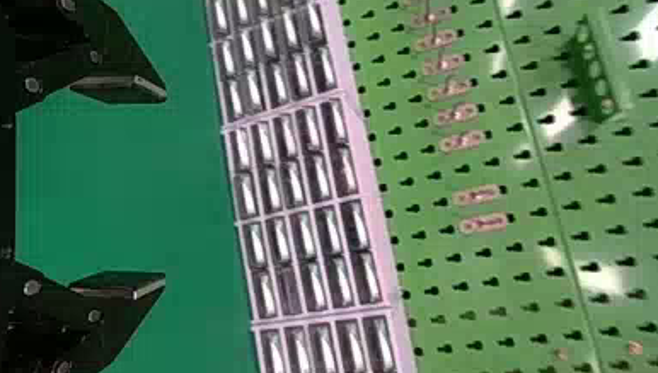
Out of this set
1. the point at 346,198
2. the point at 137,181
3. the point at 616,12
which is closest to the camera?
the point at 137,181

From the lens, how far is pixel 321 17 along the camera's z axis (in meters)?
0.588

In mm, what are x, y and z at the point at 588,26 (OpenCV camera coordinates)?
(393, -243, 557)

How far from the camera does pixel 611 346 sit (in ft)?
1.866

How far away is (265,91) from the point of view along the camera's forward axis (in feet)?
2.008

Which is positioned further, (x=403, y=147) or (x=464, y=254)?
(x=403, y=147)

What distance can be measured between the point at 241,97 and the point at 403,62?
0.316 m

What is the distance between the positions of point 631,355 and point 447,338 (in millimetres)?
267

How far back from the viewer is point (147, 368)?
407 millimetres

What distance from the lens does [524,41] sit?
65.0 centimetres

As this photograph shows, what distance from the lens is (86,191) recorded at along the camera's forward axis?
0.382 metres

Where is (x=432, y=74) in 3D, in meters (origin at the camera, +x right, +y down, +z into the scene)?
(0.192, -0.210, 0.688)

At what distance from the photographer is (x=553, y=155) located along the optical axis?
0.616m

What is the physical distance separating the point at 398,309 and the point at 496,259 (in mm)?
188

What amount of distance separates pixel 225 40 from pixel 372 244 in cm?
43.5

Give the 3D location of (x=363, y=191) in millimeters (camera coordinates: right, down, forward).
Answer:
(52, 8, 552)

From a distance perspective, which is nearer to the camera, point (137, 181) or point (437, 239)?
point (137, 181)

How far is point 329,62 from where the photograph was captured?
22.85 inches

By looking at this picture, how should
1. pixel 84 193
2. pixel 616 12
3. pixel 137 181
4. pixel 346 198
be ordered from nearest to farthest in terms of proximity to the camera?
pixel 84 193 → pixel 137 181 → pixel 346 198 → pixel 616 12

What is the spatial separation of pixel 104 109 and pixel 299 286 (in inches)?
13.92

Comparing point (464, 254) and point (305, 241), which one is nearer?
point (305, 241)

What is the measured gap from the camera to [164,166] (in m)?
0.490

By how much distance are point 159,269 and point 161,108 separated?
22.0 cm
